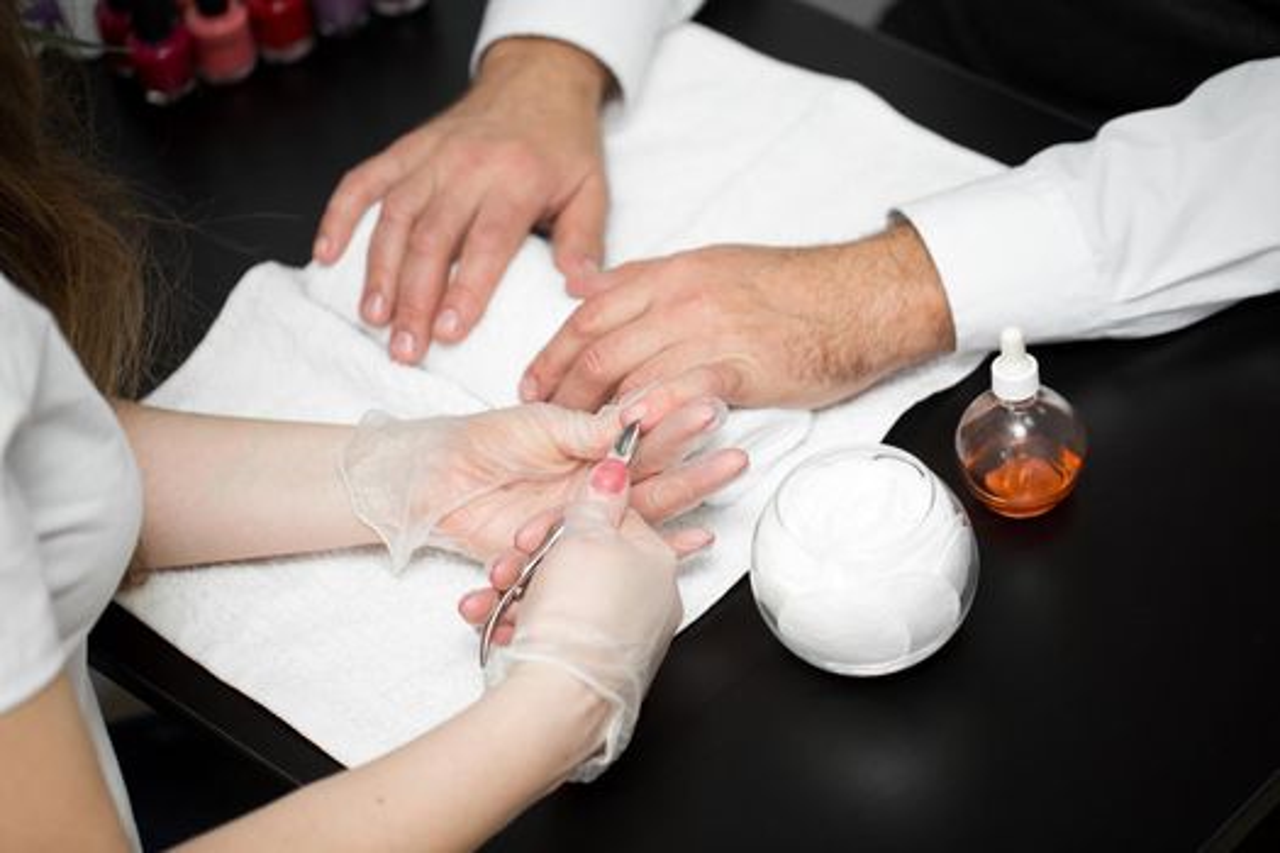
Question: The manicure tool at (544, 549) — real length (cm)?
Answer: 12.4 cm

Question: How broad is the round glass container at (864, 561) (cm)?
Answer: 9.2 cm

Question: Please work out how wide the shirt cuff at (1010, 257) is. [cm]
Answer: 8.8 cm

